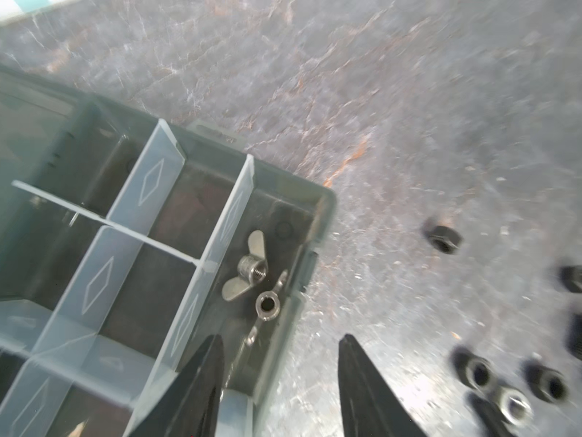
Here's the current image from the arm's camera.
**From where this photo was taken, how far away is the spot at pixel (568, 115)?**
about 27 centimetres

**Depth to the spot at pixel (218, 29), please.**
about 25 centimetres

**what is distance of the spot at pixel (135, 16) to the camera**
about 24 centimetres

